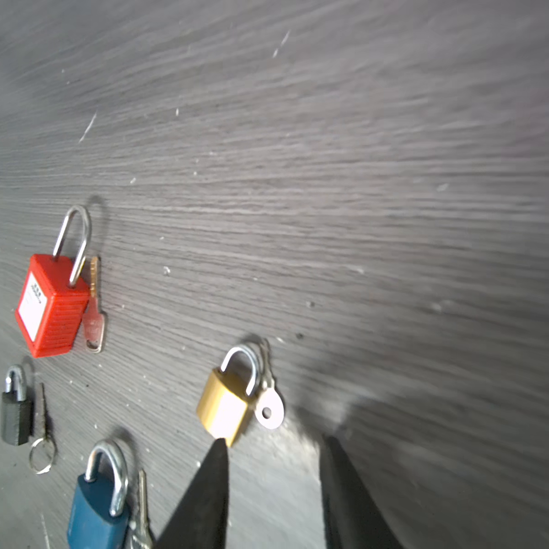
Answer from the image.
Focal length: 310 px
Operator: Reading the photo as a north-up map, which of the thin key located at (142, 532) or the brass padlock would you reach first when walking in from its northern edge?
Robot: the brass padlock
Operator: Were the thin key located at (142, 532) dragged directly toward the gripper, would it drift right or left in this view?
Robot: right
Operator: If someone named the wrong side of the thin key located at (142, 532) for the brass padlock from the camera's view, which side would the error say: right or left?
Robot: left
